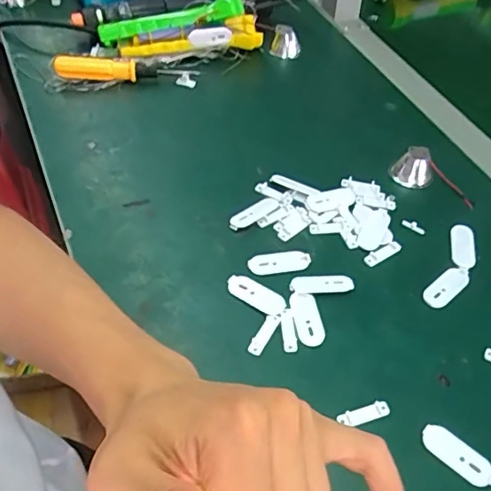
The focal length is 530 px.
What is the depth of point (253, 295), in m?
0.41
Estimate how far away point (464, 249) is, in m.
0.46
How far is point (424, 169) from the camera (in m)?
0.49
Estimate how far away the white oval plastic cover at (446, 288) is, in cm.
42.9
